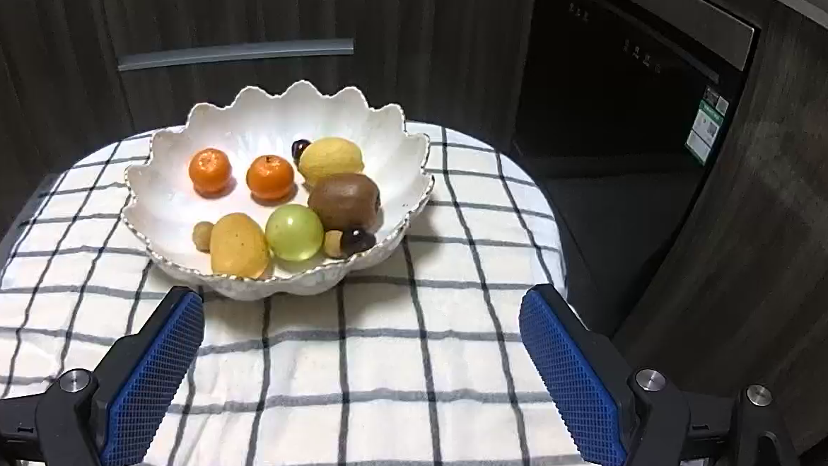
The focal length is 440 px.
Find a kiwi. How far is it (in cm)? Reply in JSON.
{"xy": [348, 199], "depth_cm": 36.6}
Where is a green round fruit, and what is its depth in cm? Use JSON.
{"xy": [293, 230], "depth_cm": 34.3}
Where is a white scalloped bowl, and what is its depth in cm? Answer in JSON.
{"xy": [163, 208], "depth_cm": 39.3}
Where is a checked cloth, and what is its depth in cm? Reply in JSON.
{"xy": [372, 435], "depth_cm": 25.0}
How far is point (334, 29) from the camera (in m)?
0.94
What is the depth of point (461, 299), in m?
0.34
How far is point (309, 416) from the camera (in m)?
0.26
